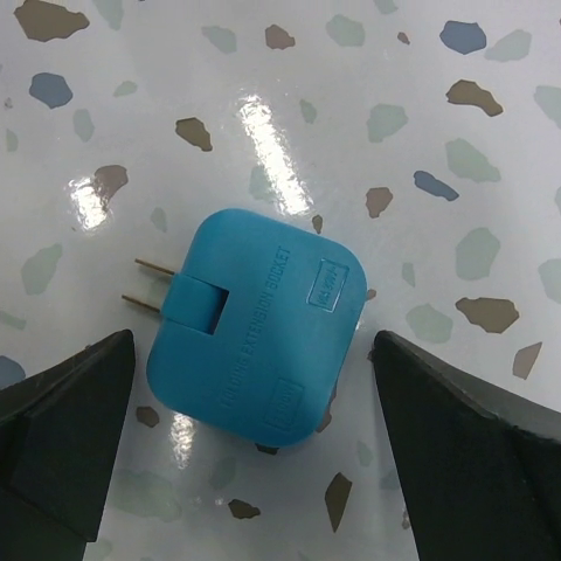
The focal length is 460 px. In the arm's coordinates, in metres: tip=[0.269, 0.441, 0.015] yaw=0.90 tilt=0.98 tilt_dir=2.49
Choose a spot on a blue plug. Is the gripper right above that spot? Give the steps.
Blue plug: at (262, 309)
Where the gripper would land: (252, 342)
Offset right in the picture ≈ 0.003 m
Offset up in the picture ≈ 0.010 m
Picture right, in the arm's axes = (cos(yaw), sin(yaw)) = (cos(0.90), sin(0.90)) = (0.622, 0.783)
Picture up, in the arm's axes = (-sin(yaw), cos(yaw)) = (-0.783, 0.622)
Move = offset right * picture right + offset up * picture up = 0.003 * (0.622, 0.783) + 0.010 * (-0.783, 0.622) = (-0.006, 0.009) m
New position = tip + move = (0.269, 0.441) + (-0.006, 0.009) = (0.263, 0.450) m
Length of the move = sqrt((-0.006)^2 + 0.009^2) = 0.011 m
Lined up (within 0.02 m)? 0.011 < 0.02, so yes
